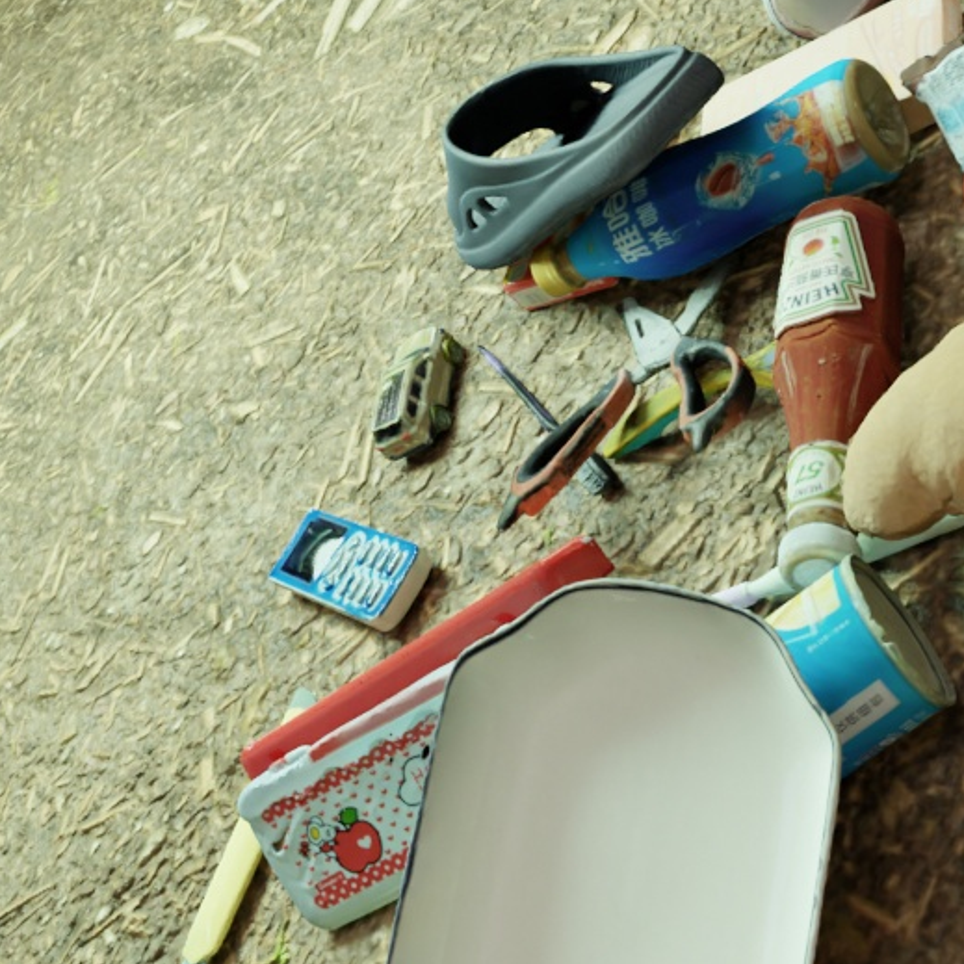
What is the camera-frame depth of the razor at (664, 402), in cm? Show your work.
Opposite edges: (611, 432), (773, 388)
Physical size parallel to the image plane ~ 8.3 cm
Size in the image = sqrt((773 - 611)**2 + (432 - 388)**2) = 168 px
Focal length ~ 1700 px
Depth = focal length * physical size / size in the image = 1700 * 8.3 / 168 = 84.0 cm
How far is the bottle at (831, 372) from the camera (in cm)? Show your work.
Opposite edges: (833, 197), (833, 564)
Physical size parallel to the image plane ~ 16.2 cm
Size in the image = 564 - 197 = 367 px
Depth = focal length * physical size / size in the image = 1700 * 16.2 / 367 = 75.0 cm
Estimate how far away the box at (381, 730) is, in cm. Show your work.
Opposite edges: (238, 809), (614, 569)
Physical size parallel to the image plane ~ 20.9 cm
Size in the image = sqrt((614 - 238)**2 + (809 - 569)**2) = 446 px
Depth = focal length * physical size / size in the image = 1700 * 20.9 / 446 = 79.7 cm
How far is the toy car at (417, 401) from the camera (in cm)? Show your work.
Opposite edges: (435, 327), (403, 458)
Physical size parallel to the image plane ~ 7.9 cm
Size in the image = sqrt((435 - 403)**2 + (458 - 327)**2) = 135 px
Depth = focal length * physical size / size in the image = 1700 * 7.9 / 135 = 99.5 cm
